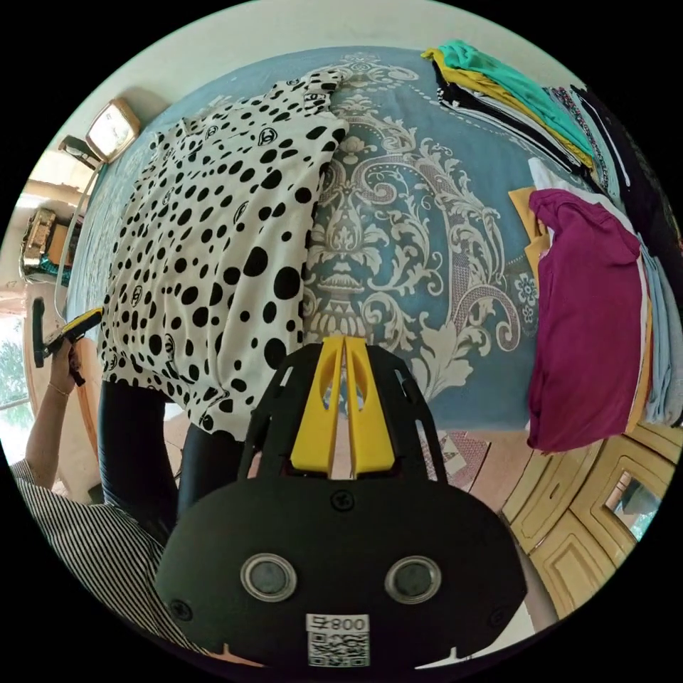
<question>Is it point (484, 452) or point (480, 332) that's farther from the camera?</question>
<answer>Point (484, 452).</answer>
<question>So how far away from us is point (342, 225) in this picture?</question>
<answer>Roughly 0.264 m.</answer>
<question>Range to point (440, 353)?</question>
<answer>Roughly 0.255 m.</answer>
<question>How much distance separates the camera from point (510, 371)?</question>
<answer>Roughly 0.240 m.</answer>
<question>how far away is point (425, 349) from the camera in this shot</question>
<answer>Roughly 0.257 m.</answer>
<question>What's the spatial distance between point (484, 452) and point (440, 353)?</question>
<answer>Roughly 1.302 m.</answer>
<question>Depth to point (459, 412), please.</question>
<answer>Roughly 0.262 m.</answer>
